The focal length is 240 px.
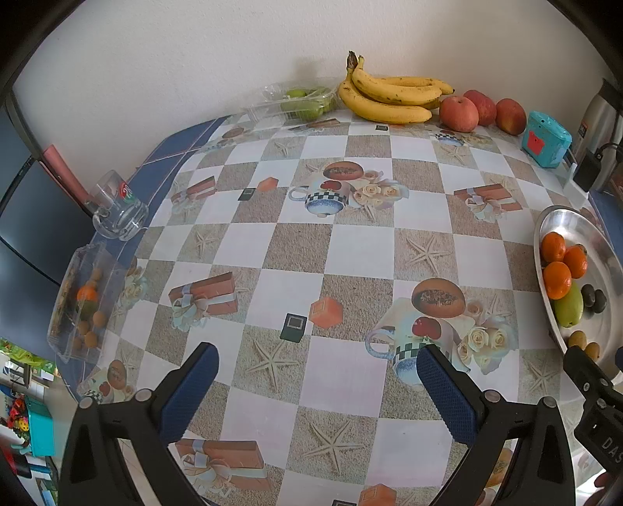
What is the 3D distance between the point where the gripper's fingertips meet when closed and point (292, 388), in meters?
0.09

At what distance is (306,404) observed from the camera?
178 mm

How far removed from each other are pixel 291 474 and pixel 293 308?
155 mm

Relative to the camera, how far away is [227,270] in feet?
0.84

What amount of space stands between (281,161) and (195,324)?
0.26 m

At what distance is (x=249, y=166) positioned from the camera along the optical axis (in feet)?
1.13

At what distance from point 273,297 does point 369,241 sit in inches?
4.44

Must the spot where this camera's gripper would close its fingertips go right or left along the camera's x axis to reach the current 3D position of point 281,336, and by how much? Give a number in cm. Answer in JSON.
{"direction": "left", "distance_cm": 3.1}

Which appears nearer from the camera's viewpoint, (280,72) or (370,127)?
(370,127)

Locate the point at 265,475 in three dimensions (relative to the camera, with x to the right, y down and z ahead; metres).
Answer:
(-0.044, 0.175, 0.151)

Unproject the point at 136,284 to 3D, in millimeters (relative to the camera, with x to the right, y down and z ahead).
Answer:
(-262, 15, 280)

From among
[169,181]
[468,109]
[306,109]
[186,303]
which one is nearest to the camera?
[186,303]

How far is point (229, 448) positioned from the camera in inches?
6.54

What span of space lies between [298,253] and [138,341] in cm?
23.3

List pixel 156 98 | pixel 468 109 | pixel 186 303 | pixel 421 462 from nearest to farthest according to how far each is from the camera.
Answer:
pixel 421 462 < pixel 186 303 < pixel 468 109 < pixel 156 98

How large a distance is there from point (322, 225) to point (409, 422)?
0.21 m

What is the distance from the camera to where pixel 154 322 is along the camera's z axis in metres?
0.24

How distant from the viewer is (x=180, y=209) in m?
0.33

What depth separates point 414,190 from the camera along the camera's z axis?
0.26 meters

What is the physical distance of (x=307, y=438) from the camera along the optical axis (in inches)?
6.46

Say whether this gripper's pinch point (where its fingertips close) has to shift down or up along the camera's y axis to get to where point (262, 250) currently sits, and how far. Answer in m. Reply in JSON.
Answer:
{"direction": "up", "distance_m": 0.061}

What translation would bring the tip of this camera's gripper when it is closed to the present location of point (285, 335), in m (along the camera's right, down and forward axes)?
(-0.027, 0.020, 0.080)

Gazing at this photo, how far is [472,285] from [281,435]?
22.4cm

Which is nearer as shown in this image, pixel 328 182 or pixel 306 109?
pixel 328 182

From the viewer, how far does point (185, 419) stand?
6.9 cm

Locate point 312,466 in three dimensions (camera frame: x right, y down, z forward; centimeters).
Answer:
(-0.2, 15.9, 15.1)

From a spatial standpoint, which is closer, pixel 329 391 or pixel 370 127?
pixel 329 391
